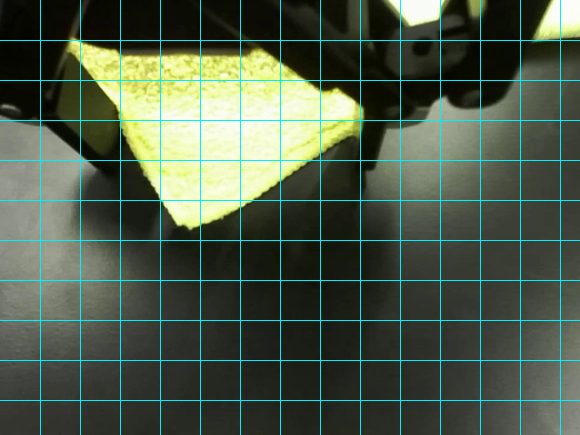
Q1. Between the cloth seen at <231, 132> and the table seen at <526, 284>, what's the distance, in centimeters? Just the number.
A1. 11.6

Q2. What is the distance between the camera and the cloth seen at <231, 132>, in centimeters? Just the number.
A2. 15.9

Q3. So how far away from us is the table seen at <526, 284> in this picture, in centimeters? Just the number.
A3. 14.8

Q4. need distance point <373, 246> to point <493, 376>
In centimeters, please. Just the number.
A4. 5.6

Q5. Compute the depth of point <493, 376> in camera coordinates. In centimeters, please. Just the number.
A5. 13.7

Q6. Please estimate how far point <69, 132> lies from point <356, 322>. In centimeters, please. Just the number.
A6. 10.5

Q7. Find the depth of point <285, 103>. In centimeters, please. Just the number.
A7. 16.0

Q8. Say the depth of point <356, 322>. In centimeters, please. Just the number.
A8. 14.3

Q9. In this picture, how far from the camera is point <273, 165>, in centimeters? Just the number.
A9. 15.9

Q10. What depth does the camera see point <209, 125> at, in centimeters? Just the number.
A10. 15.9

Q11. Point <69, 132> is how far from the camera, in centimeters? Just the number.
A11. 13.6

